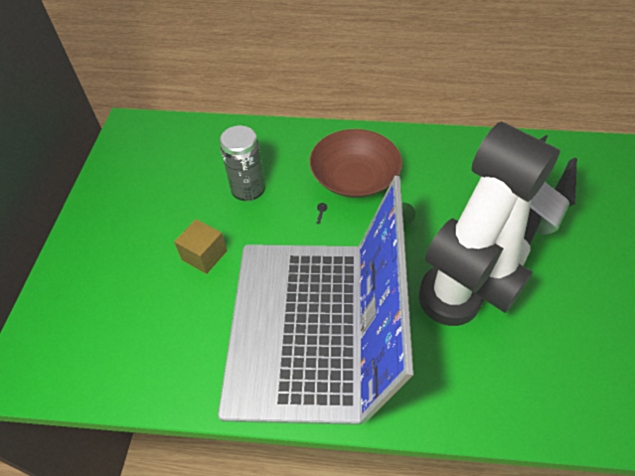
- Depth of the laptop at (321, 328) from the viewer (cm)? Return JSON.
- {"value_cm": 85.3}
- What is the distance between the camera and the jar at (242, 163) (cm)? Return JSON.
- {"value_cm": 94.4}
- Guess how far the block at (201, 245) is from the lens. (in cm) Return JSON.
- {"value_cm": 90.2}
- Say the depth of the surface at (10, 435). (in cm) Return JSON.
- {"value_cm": 101.4}
- Estimate, in the real 3D scene, the distance from the jar at (242, 163) to the bowl at (355, 162). (in cm) Return JSON.
- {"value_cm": 24.9}
- Work out which of the surface at (227, 153) and the bowl at (355, 162) is closer to the camera. Return JSON.
- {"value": "surface at (227, 153)"}
- Could you check which is nearer to the camera, the surface at (64, 98) or the surface at (445, 311)? Return JSON.
- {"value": "surface at (445, 311)"}
- Compute the depth of the surface at (231, 371) in camera coordinates. (in cm) Return JSON.
- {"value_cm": 81.7}
